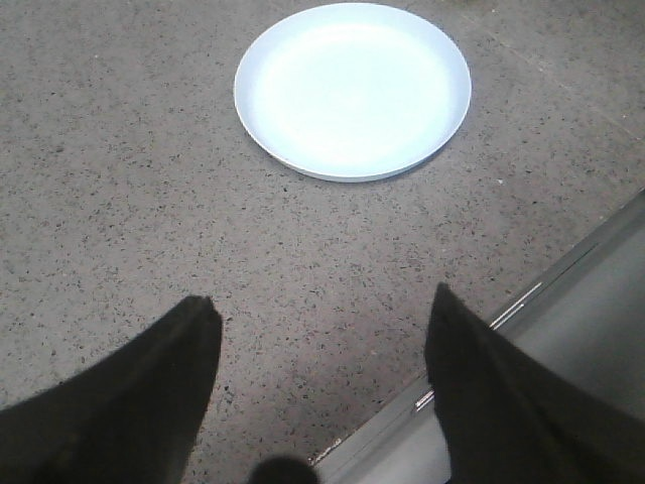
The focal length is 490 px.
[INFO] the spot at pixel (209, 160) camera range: 14.9 inches
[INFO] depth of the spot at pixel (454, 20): 17.5 inches
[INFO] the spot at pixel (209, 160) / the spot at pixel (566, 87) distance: 11.4 inches
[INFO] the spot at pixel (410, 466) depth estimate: 10.4 inches
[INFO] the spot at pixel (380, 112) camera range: 15.3 inches
